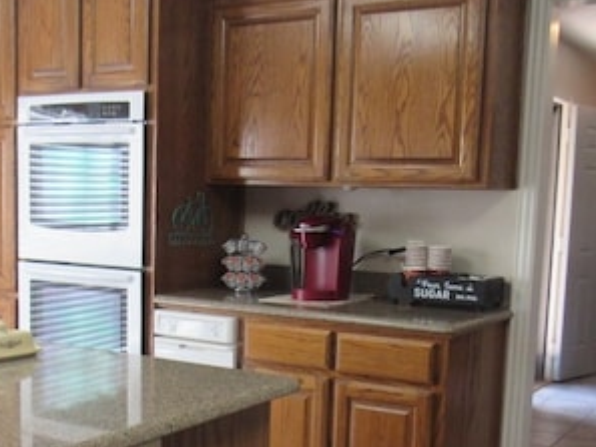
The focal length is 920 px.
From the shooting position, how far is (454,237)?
144 inches

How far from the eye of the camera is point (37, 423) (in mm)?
1510

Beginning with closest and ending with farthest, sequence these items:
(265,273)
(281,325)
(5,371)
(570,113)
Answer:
(5,371) → (281,325) → (265,273) → (570,113)

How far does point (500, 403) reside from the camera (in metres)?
3.48

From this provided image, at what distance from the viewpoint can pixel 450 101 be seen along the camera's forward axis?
10.8ft

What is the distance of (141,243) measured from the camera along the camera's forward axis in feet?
11.7

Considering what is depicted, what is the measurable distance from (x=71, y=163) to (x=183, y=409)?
2.28 m

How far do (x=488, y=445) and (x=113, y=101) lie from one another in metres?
1.95

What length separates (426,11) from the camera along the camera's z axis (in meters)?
3.33

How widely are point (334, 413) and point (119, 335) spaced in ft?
3.18

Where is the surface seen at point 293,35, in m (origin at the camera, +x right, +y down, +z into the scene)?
(-0.02, -0.71, 3.58)

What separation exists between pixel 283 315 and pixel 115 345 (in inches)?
31.3

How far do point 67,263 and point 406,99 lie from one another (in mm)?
1510

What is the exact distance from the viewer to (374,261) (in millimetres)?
3826

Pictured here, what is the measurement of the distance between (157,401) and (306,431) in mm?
1622

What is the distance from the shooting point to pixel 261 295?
3671mm

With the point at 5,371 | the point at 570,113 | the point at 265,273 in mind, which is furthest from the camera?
the point at 570,113

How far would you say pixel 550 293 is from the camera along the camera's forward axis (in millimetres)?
6619

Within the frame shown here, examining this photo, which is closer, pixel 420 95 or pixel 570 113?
pixel 420 95

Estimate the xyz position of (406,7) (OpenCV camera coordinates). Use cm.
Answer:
(37, -75, 336)

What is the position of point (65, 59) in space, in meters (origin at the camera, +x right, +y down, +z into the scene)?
(-0.95, -0.67, 3.75)

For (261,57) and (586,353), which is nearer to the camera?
(261,57)

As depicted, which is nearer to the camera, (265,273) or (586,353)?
(265,273)
